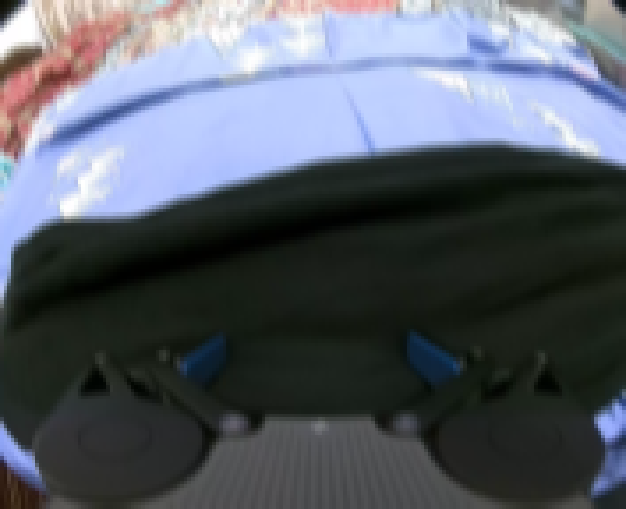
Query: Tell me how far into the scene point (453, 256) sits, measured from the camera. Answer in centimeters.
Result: 14.9 cm
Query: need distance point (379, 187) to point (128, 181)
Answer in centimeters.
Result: 25.6 cm
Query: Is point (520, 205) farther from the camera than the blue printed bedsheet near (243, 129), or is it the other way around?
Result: the blue printed bedsheet near (243, 129)
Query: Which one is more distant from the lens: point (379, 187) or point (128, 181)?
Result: point (128, 181)
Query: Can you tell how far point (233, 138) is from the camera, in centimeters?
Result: 26.9 cm
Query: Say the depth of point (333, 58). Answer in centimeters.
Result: 35.7 cm
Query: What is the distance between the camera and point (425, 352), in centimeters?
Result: 11.3 cm
